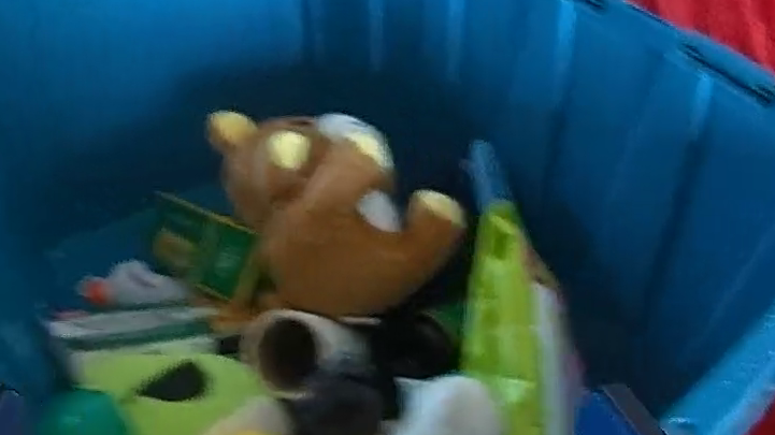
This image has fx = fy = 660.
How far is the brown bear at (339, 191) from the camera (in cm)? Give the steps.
Physical span ≈ 12.4 cm
Edges: (305, 117), (393, 306)
Span in pixels = √((393 - 305)² + (306 - 117)²) = 208 px
Depth = focal length × physical span / span in pixels = 660 × 12.4 / 208 = 39.3 cm
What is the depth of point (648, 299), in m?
0.375
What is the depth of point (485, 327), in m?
0.299
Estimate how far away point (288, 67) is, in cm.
67.9
